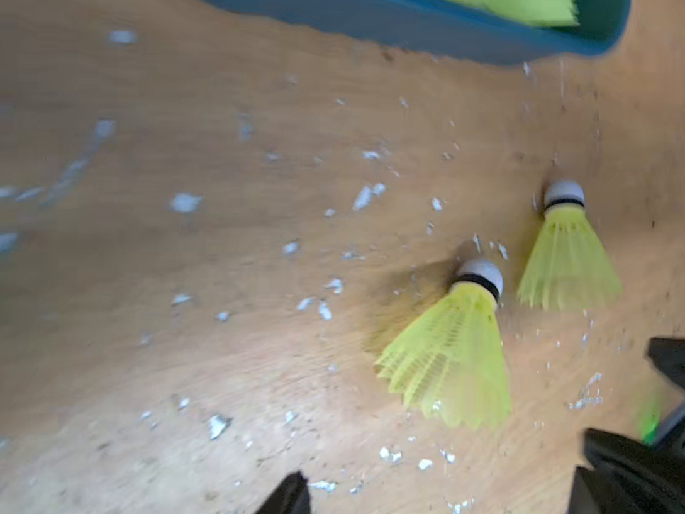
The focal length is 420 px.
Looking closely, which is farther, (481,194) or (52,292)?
(481,194)

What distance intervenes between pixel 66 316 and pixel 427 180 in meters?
0.16

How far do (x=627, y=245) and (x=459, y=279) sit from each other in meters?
0.23

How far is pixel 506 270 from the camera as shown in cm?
25.8

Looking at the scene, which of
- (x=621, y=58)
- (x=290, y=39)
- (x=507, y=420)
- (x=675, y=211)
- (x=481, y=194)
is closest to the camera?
(x=290, y=39)

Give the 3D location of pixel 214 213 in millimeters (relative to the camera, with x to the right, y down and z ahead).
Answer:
(-46, -15, 173)

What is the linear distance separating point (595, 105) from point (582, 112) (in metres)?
0.02

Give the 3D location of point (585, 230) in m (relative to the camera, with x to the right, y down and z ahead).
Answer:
(0.157, -0.016, 0.247)

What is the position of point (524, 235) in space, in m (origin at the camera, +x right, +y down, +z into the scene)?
(0.123, -0.013, 0.265)

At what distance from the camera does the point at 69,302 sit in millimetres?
154

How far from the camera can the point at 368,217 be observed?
20.5cm

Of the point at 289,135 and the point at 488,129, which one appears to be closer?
the point at 289,135

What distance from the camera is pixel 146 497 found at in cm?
16.7

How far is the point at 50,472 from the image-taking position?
0.507 feet

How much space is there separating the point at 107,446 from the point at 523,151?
0.828ft

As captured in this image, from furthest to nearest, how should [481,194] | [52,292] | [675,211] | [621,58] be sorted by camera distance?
[675,211] > [621,58] > [481,194] > [52,292]

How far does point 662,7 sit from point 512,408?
0.40 m

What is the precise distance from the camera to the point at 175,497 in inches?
6.75

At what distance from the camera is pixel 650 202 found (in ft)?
1.19

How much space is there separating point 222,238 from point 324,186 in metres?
0.05

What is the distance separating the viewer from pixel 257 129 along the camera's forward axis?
179 mm

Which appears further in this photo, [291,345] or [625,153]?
[625,153]

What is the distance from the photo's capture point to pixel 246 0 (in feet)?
0.49
